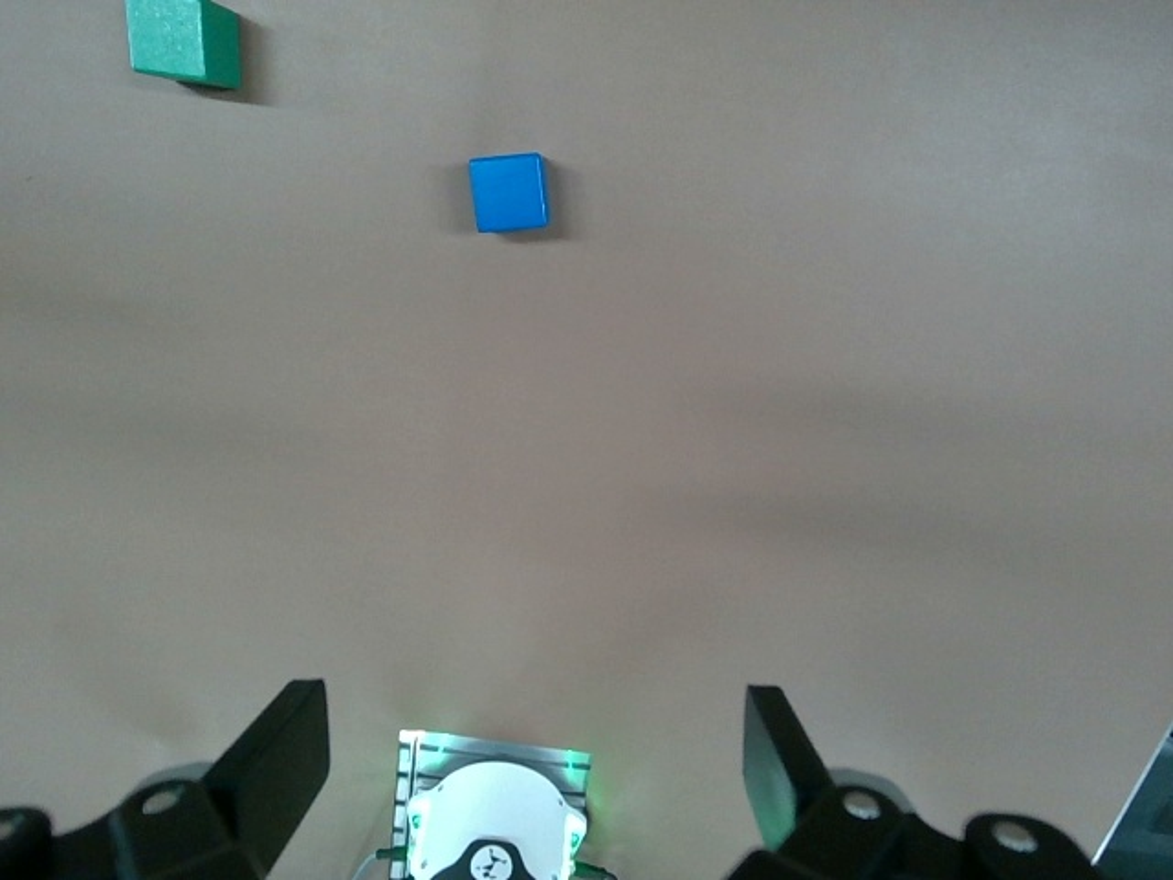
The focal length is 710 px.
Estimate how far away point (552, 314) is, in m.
0.570
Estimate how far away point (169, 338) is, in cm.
57.2
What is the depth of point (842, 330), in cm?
57.7
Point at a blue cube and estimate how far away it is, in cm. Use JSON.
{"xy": [506, 182], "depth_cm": 48.3}
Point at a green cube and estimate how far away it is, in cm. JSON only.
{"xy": [186, 41], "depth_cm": 45.7}
